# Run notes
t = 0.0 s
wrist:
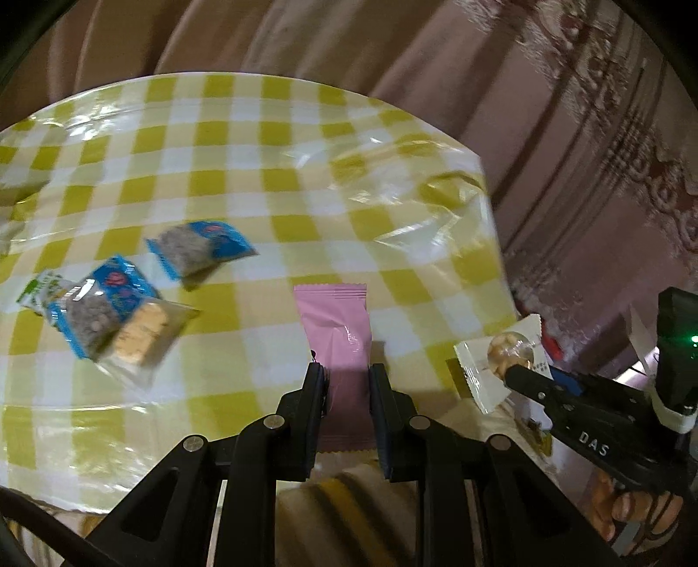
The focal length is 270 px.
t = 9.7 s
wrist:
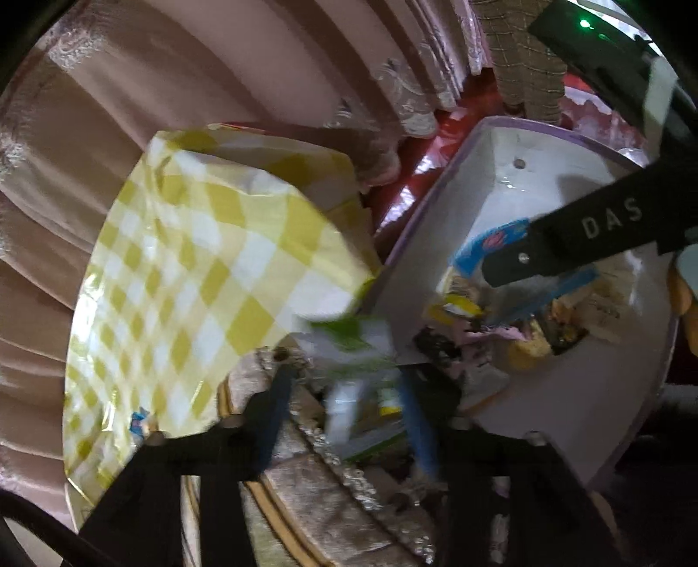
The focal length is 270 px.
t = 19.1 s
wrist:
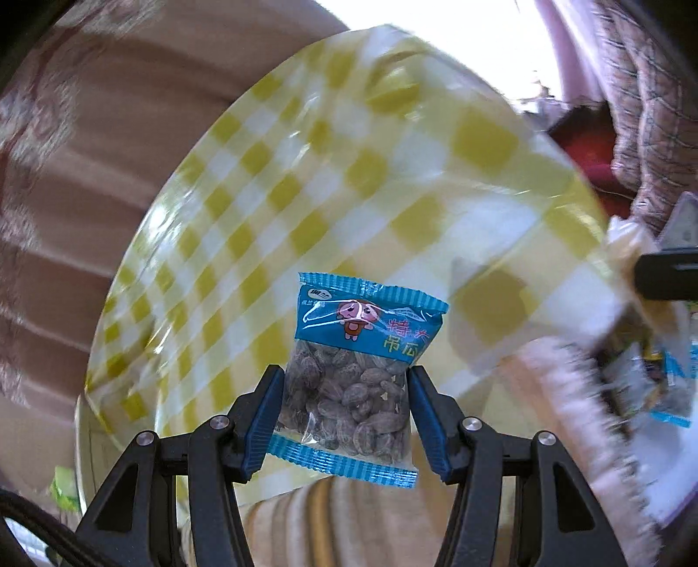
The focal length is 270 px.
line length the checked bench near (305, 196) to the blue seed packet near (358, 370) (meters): 0.311
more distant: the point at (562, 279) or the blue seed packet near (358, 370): point at (562, 279)
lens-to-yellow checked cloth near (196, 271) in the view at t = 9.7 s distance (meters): 0.344
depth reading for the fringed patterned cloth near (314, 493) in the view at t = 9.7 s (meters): 0.106
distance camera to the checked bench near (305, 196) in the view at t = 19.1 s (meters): 0.360
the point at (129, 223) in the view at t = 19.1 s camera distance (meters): 0.458
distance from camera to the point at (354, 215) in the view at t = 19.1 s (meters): 0.300
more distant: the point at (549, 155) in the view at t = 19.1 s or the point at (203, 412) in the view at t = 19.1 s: point at (203, 412) in the view at t = 19.1 s
